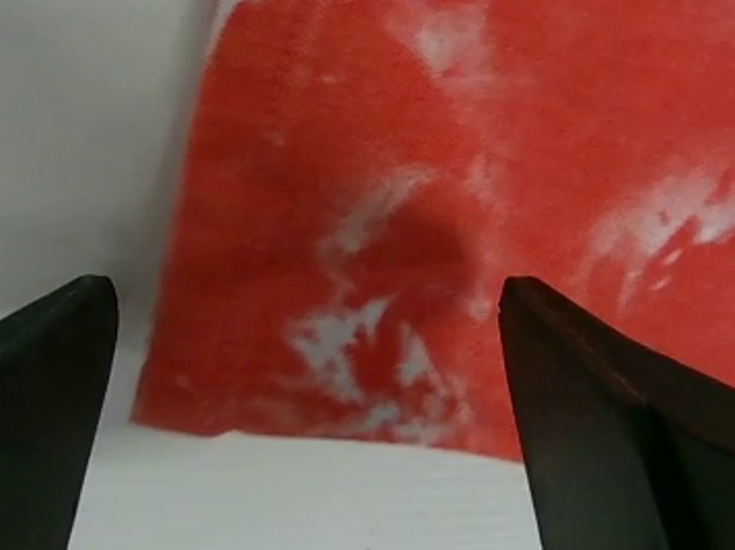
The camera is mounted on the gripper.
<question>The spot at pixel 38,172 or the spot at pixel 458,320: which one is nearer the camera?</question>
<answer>The spot at pixel 38,172</answer>
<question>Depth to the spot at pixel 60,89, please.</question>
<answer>Roughly 13.4 centimeters</answer>
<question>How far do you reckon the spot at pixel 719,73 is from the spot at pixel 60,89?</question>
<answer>Roughly 12.3 centimeters</answer>
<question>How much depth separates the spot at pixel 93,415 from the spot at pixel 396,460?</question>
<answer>Roughly 5.0 centimeters</answer>
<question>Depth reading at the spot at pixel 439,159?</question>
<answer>Roughly 14.9 centimeters</answer>
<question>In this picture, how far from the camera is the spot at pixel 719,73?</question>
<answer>Roughly 15.5 centimeters</answer>
